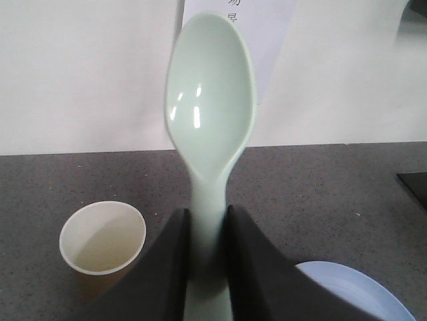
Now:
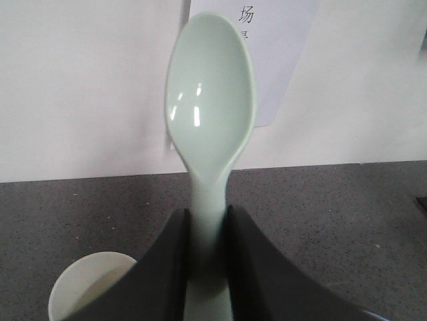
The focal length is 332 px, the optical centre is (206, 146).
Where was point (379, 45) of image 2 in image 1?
[358, 28]
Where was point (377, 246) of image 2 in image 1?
[358, 214]
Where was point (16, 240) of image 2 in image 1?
[26, 203]
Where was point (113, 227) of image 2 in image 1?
[114, 194]
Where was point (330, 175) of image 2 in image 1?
[317, 153]
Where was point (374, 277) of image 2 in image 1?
[353, 240]
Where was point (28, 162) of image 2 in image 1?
[36, 136]
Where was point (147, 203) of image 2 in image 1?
[146, 175]
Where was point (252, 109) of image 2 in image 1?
moved
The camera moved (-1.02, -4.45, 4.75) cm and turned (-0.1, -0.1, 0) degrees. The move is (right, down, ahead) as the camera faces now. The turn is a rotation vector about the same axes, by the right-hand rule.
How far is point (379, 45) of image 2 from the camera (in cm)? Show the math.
In image 1: (358, 28)
Lens distortion: small
Corrected for the turn = (358, 28) rotated by (0.1, 0.1, 0) degrees = (359, 27)
Shift in x = 359 − 379 = -20 px
Pixels from centre = 359 − 206 = 153 px
Depth = (focal length × move right − pixels from centre × move ahead) / shift = (332 × (-1.02) − 153 × 4.75) / (-20) = (-338.64 − 726.75) / (-20) = -1065.39 / (-20) = 53.3 cm
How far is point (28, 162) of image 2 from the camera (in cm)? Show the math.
In image 1: (36, 136)
Lens distortion: small
Corrected for the turn = (36, 136) rotated by (0.1, 0.1, 0) degrees = (37, 135)
Shift in y = 135 − 162 = -27 px
Pixels from centre = 135 − 146 = -11 px
Depth = (focal length × move down − pixels from centre × move ahead) / shift = (332 × (-4.45) − (-11) × 4.75) / (-27) = (-1477.4 − (-52.25)) / (-27) = -1425.15 / (-27) = 52.8 cm
